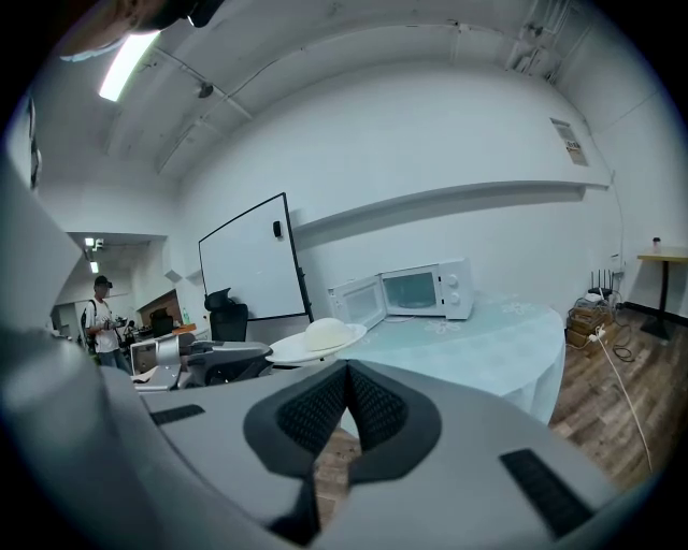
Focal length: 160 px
what is distance of point (x=233, y=292) to the camera
=> 51.8 in.
In this picture, how far from the camera is the microwave?
=> It's about 37.1 in away.
Please give distance of point (x=208, y=364) from point (x=470, y=366).
=> About 21.6 in.
